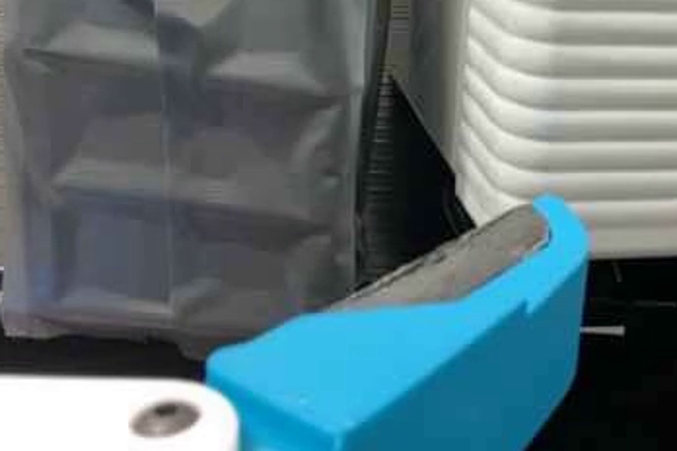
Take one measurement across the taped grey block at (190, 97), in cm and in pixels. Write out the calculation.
Real size ≈ 8.9 cm
Edge pixels: (4, 79), (370, 116)
Size in pixels = √((370 − 4)² + (116 − 79)²) = 368 px
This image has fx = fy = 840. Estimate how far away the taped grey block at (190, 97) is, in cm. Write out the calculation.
Depth = focal length × real size / size in pixels = 840 × 8.9 / 368 = 20.3 cm
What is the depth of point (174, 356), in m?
0.25
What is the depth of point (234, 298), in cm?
23.0
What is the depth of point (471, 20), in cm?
21.1
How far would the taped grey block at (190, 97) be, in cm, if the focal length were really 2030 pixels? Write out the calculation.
Depth = focal length × real size / size in pixels = 2030 × 8.9 / 368 = 49.1 cm
